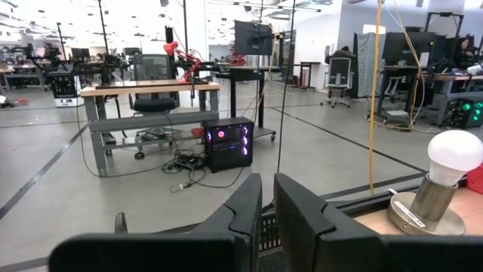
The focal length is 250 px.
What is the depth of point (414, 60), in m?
3.704
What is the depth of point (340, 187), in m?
2.165
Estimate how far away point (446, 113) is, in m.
3.965
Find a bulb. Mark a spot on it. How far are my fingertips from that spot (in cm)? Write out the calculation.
Where the fingertips would meet: pixel (266, 181), depth ≈ 11.0 cm
Bulb: pixel (455, 147), depth ≈ 31.3 cm
Forward = object depth - fingertip depth = 31.3 - 11.0 = 20.3 cm
Right of the fingertips ≈ 26.5 cm
Down from the fingertips ≈ -0.7 cm
Total distance = √(forward² + right² + down²) = √(20.3² + 26.5² + (-0.7)²) = 33.4 cm
